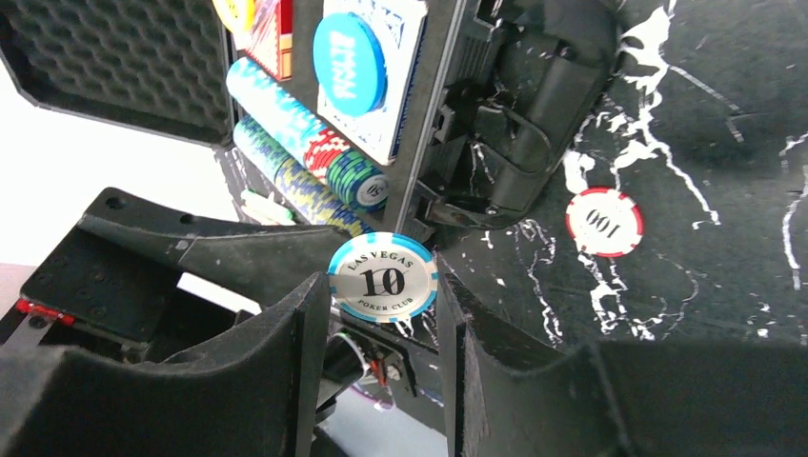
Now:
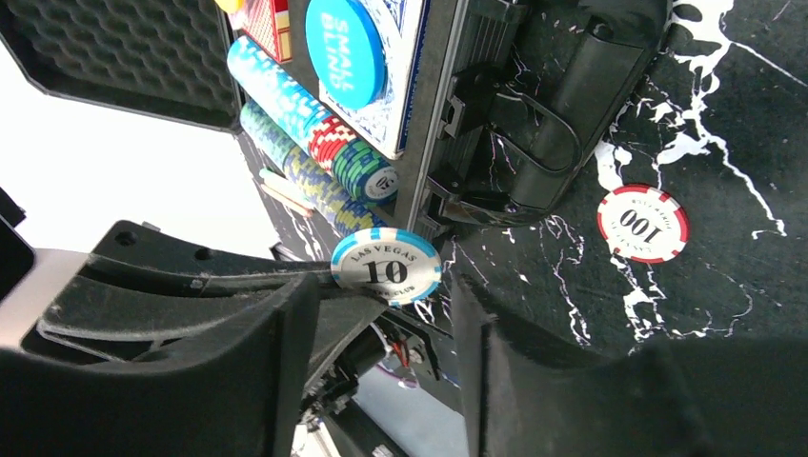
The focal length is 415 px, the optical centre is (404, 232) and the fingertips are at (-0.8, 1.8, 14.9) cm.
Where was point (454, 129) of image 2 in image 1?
[444, 135]
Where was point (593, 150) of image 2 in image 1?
[561, 158]
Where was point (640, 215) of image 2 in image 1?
[603, 213]
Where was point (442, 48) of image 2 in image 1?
[435, 63]
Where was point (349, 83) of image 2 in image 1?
[351, 92]
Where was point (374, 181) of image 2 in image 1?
[366, 188]
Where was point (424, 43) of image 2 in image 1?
[419, 60]
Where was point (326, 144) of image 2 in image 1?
[321, 153]
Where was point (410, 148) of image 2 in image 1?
[401, 154]
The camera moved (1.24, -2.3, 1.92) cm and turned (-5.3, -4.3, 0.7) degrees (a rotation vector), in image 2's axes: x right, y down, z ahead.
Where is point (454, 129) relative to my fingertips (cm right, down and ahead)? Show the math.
Match in image 1: (444, 135)
Lens distortion: small
Without the rotation = (444, 135) rotated by (5.3, 4.3, -0.7) degrees = (476, 92)
Parallax in y = 92 − 129 = -37 px
Pixels from centre = 92 − 232 = -140 px
Depth = (focal length × move down − pixels from centre × move ahead) / parallax = (415 × (-2.3) − (-140) × 1.92) / (-37) = (-954.5 − (-268.8)) / (-37) = -685.7 / (-37) = 18.5 cm
Right of the camera = (x − centre x) × depth / focal length = (454 − 404) × 18.5 / 415 = 2.2 cm
Down from the camera = (y − centre y) × depth / focal length = (129 − 232) × 18.5 / 415 = -4.6 cm
Offset = (right, down, depth) − fingertips = (2.2, -4.6, 18.5) − (-0.8, 1.8, 14.9) = (3.0, -6.4, 3.6) cm
Is that point where the fingertips would close? no
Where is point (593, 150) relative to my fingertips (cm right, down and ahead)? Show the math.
Match in image 1: (561, 158)
Lens distortion: small
Without the rotation = (561, 158) rotated by (5.3, 4.3, -0.7) degrees = (600, 112)
Parallax in y = 112 − 150 = -38 px
Pixels from centre = 112 − 232 = -120 px
Depth = (focal length × move down − pixels from centre × move ahead) / parallax = (415 × (-2.3) − (-120) × 1.92) / (-38) = (-954.5 − (-230.4)) / (-38) = -724.1 / (-38) = 19.1 cm
Right of the camera = (x − centre x) × depth / focal length = (593 − 404) × 19.1 / 415 = 8.7 cm
Down from the camera = (y − centre y) × depth / focal length = (150 − 232) × 19.1 / 415 = -3.8 cm
Offset = (right, down, depth) − fingertips = (8.7, -3.8, 19.1) − (-0.8, 1.8, 14.9) = (9.5, -5.6, 4.2) cm
Is that point where the fingertips would close? no
